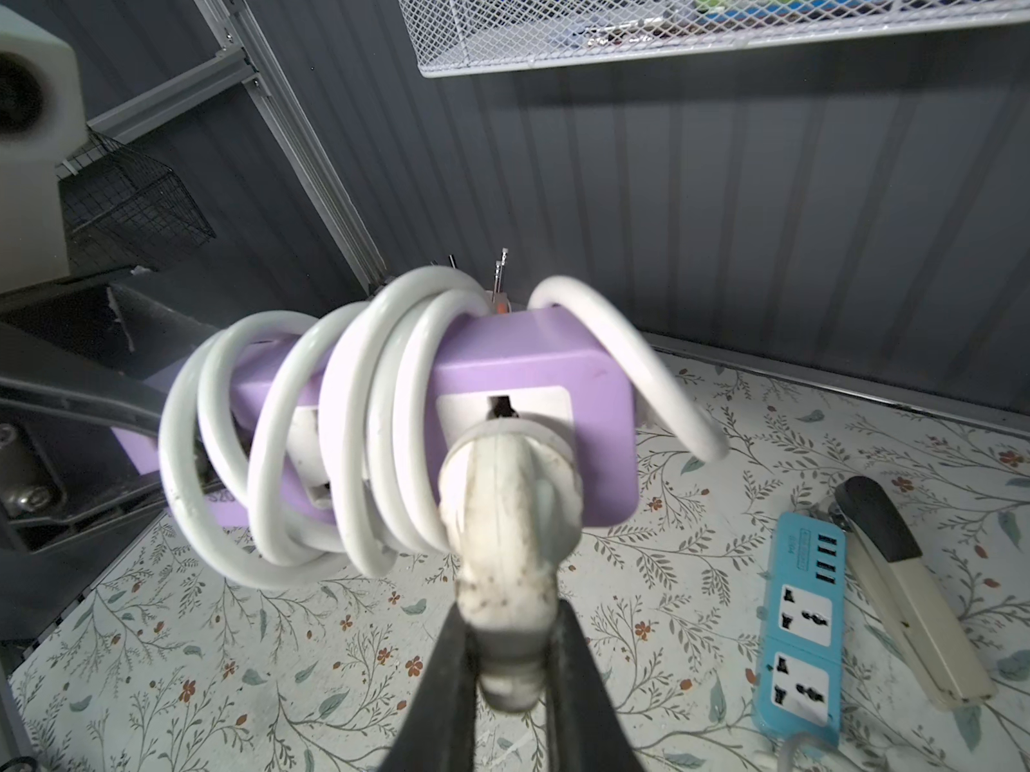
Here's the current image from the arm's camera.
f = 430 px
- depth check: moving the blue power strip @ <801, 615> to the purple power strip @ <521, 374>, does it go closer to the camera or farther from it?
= closer
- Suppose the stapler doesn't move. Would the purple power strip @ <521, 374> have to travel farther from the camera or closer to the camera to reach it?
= farther
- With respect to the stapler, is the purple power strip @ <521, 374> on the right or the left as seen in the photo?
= left
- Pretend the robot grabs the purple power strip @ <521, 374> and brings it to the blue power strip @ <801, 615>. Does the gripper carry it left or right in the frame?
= right
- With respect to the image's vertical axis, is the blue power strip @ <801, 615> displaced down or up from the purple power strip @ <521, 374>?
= down
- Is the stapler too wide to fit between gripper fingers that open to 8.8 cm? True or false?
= False
